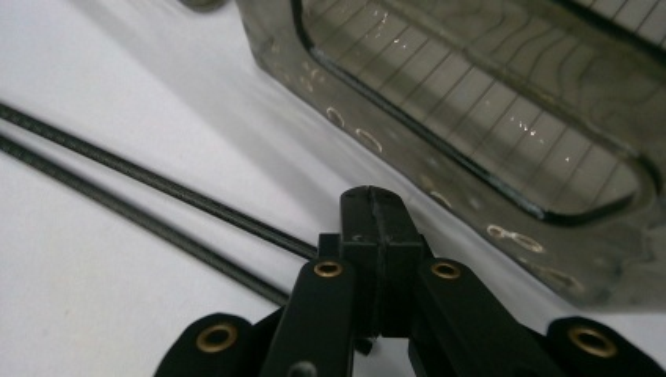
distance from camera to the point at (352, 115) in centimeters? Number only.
10.9

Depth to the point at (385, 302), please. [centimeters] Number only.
6.9

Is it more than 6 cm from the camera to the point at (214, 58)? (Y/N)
Y

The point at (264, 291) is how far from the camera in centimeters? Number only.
10.5

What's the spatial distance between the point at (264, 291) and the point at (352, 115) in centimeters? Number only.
6.2

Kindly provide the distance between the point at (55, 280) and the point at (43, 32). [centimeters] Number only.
10.5

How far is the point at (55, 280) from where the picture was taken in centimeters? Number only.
10.6

